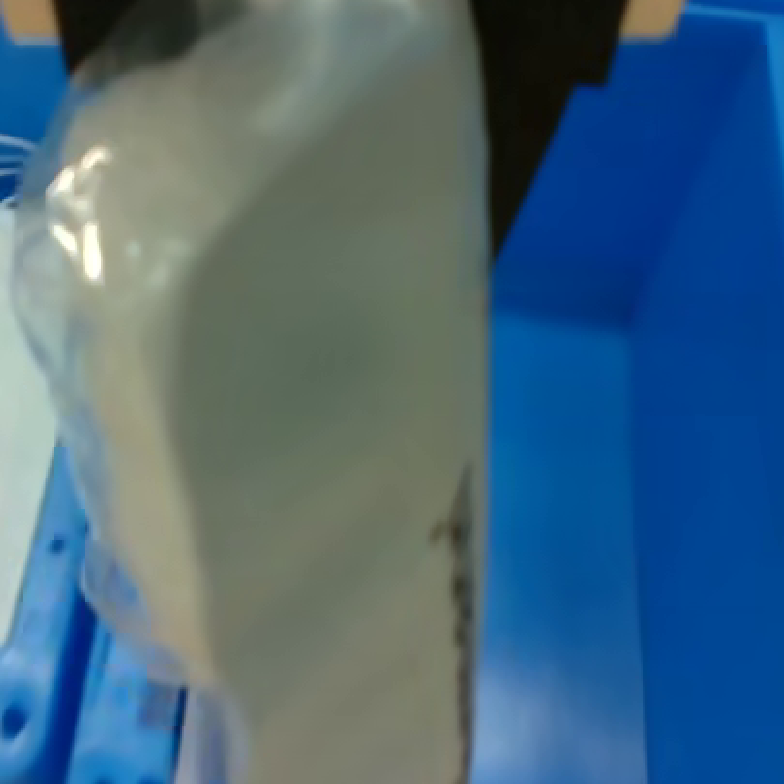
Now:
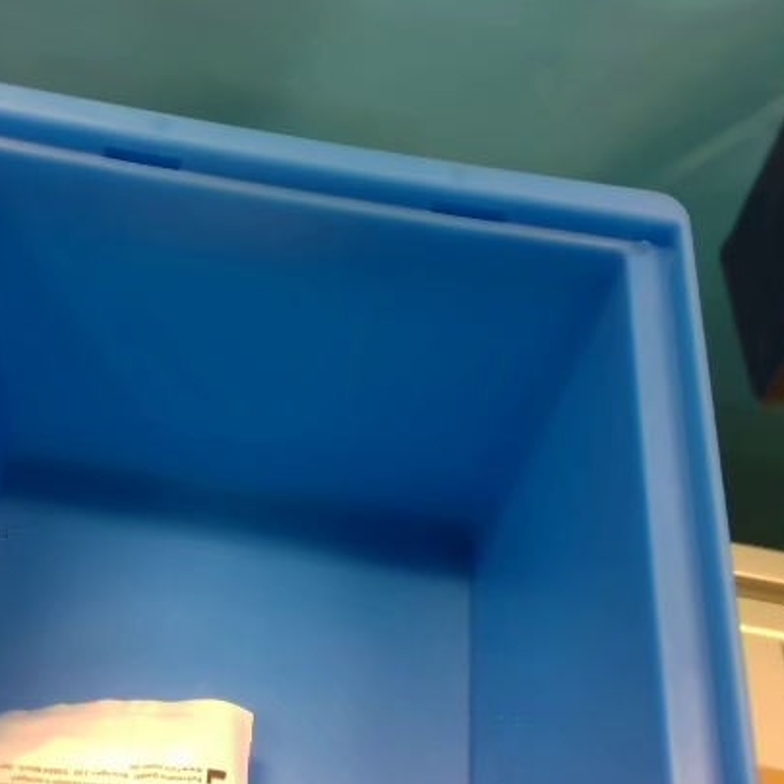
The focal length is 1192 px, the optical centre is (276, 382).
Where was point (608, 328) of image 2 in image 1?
[752, 83]
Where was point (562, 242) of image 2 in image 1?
[716, 16]
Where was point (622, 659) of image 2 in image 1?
[772, 307]
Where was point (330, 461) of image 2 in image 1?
[514, 236]
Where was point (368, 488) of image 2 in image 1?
[544, 261]
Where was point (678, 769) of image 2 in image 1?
out of view
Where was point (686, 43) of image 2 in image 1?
out of view
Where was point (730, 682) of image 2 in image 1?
out of view
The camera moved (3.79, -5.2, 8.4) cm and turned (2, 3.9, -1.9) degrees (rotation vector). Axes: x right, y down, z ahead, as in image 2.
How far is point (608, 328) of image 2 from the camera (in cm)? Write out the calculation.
Same point in image 1: (752, 83)
Lens distortion: small
Without the rotation = (752, 83) rotated by (-2, -3.9, 1.9) degrees = (666, 148)
Parallax in y = 148 - 328 = -180 px
Pixels from centre = 148 - 382 = -234 px
Depth = (focal length * move down - pixels from centre * move ahead) / parallax = (1192 * (-5.2) - (-234) * 8.4) / (-180) = (-6198.4 - (-1965.6)) / (-180) = -4232.8 / (-180) = 23.5 cm
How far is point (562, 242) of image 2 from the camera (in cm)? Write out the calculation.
Same point in image 1: (716, 16)
Lens distortion: small
Without the rotation = (716, 16) rotated by (-2, -3.9, 1.9) degrees = (633, 82)
Parallax in y = 82 - 242 = -160 px
Pixels from centre = 82 - 382 = -300 px
Depth = (focal length * move down - pixels from centre * move ahead) / parallax = (1192 * (-5.2) - (-300) * 8.4) / (-160) = (-6198.4 - (-2520)) / (-160) = -3678.4 / (-160) = 23.0 cm
